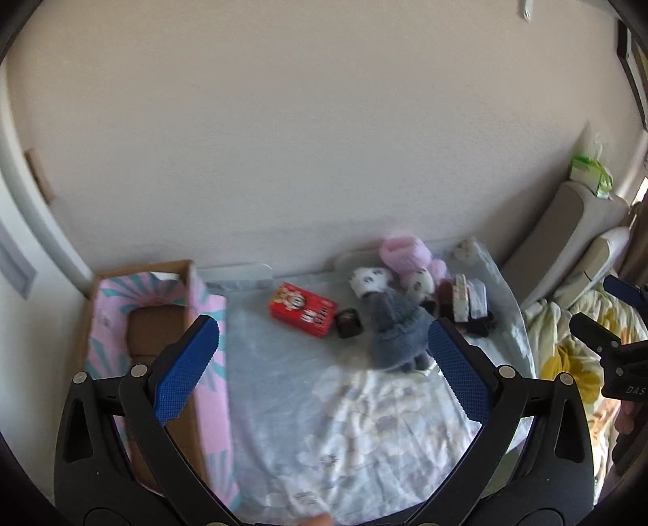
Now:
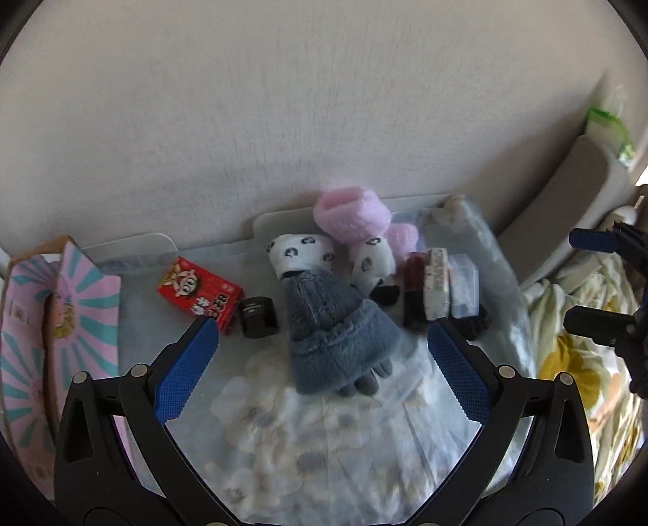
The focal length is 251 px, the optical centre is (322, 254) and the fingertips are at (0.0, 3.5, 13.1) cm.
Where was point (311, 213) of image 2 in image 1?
[378, 253]
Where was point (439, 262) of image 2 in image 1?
[461, 283]
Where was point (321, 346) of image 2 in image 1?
[399, 333]
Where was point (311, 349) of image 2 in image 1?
[394, 335]
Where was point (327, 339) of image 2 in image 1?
[403, 327]
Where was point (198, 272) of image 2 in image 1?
[303, 293]
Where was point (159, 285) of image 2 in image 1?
[270, 302]
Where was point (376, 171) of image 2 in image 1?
[419, 225]
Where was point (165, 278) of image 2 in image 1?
[274, 297]
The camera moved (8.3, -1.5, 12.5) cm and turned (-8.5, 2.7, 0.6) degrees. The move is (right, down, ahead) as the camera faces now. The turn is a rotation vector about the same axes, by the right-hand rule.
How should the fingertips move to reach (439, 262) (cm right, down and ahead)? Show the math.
In image 1: (461, 283)
Lens distortion: too large to triangulate
Depth by eye ~ 23.7 cm
Right of the camera ~ 11.9 cm
Down from the camera ~ 0.8 cm
Offset = (right, down, depth) - fingertips = (11.9, 0.8, 23.7) - (0.0, 3.5, 13.1) = (11.9, -2.7, 10.6) cm
Between the fingers? no
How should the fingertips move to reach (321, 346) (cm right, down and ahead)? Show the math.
In image 1: (399, 333)
Lens distortion: too large to triangulate
Depth by eye ~ 20.0 cm
Right of the camera ~ -0.1 cm
Down from the camera ~ 7.7 cm
Offset = (right, down, depth) - fingertips = (-0.1, 7.7, 20.0) - (0.0, 3.5, 13.1) = (-0.1, 4.2, 6.9) cm
Between the fingers? no
